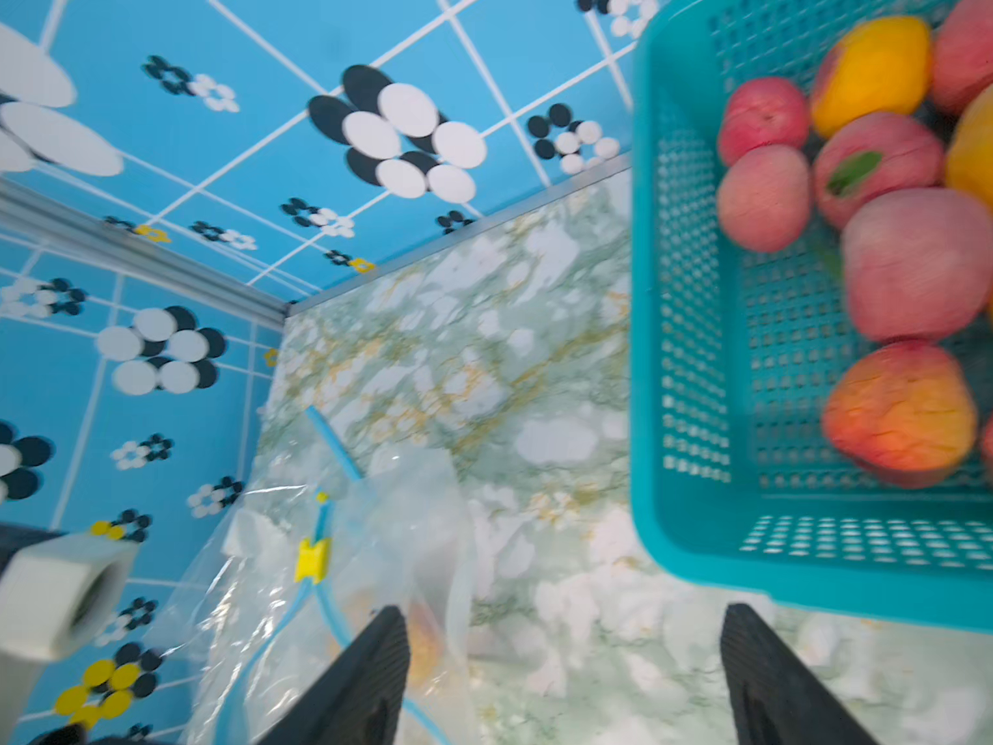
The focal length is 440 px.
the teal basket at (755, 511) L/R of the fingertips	right
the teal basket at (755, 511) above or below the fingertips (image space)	above
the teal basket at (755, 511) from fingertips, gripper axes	12.2 cm to the right; 9.7 cm down; 14.5 cm forward
